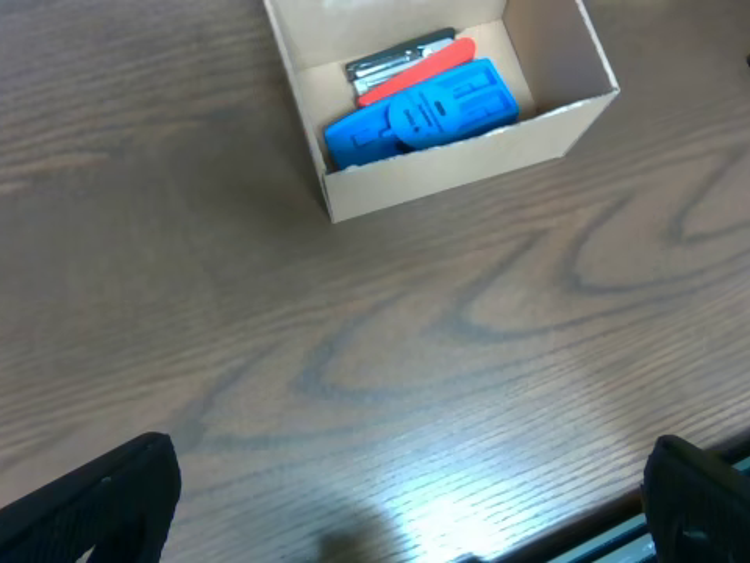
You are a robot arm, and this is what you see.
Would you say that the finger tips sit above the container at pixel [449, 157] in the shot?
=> No.
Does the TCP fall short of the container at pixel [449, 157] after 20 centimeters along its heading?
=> Yes.
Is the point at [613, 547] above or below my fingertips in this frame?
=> Below.
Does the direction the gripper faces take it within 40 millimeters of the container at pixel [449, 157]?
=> Yes.
